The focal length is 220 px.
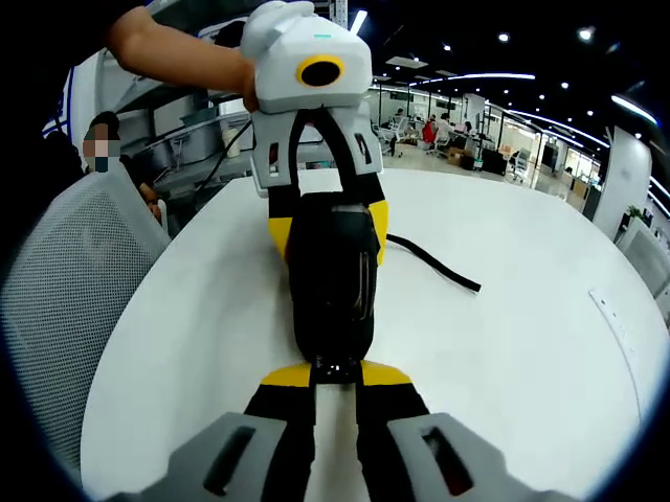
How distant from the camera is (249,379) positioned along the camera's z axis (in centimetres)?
11.6

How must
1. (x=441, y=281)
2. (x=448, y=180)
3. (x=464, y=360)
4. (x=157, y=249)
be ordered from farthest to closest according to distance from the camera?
(x=448, y=180) → (x=157, y=249) → (x=441, y=281) → (x=464, y=360)

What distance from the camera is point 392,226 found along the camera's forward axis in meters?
0.262

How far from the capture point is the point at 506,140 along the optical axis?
382.8 cm

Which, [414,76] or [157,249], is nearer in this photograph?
[157,249]

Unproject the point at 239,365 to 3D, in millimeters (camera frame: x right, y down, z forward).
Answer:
(-65, 70, 123)

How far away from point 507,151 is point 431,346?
6.380 m

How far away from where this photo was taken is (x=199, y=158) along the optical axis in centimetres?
101.7

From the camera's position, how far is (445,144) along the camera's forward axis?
406.2 centimetres

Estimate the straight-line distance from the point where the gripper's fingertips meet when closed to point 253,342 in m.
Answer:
0.064

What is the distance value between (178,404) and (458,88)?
22.913 feet

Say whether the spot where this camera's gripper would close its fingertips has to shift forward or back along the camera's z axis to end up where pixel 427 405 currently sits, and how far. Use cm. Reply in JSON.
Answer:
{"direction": "back", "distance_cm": 2.4}

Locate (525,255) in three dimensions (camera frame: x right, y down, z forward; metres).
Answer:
(0.244, -0.003, 0.215)

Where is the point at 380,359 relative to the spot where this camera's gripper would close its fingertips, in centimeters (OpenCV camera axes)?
(2.3, 0.3, 0.4)

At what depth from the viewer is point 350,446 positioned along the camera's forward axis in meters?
0.086

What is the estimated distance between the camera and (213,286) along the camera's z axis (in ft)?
0.592

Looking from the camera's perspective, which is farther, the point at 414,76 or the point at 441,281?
the point at 414,76

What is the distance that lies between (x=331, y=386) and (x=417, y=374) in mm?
53

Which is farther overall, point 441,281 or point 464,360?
point 441,281

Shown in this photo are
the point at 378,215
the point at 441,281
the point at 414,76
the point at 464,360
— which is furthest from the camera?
the point at 414,76

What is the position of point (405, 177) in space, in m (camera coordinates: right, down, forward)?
(0.140, -0.169, 0.427)

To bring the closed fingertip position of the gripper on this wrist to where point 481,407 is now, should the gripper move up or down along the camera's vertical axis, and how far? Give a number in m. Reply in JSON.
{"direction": "down", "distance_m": 0.031}

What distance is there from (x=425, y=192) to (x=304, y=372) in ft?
1.179

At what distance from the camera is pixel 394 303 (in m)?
0.166

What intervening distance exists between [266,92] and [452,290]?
8.25 inches

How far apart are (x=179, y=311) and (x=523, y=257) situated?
0.384 m

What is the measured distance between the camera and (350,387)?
0.114 m
